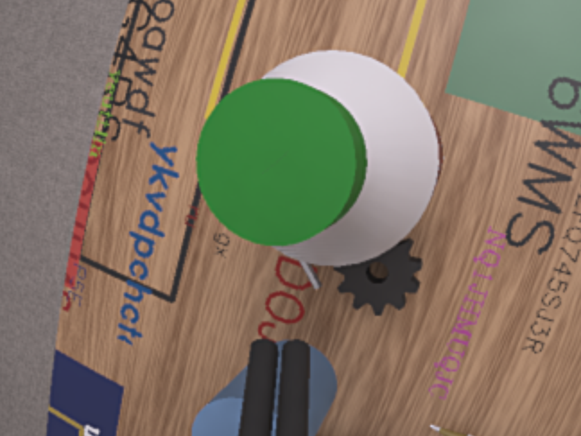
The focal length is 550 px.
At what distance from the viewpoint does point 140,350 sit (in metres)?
0.284

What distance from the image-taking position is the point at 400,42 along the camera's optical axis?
227mm

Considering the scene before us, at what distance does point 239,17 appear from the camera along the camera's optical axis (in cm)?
24.6

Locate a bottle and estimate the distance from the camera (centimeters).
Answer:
(314,158), 9.4 centimeters

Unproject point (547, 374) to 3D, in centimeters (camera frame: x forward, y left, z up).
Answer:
(22.4, -11.6, -7.3)

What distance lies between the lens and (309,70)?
12.3 cm

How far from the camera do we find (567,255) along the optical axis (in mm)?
217

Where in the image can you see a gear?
[382, 286]

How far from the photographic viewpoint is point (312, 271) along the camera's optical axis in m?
0.247

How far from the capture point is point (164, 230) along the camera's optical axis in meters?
0.270

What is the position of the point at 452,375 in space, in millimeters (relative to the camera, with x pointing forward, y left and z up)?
(237, -73, -73)

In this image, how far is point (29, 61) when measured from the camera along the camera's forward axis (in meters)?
1.241
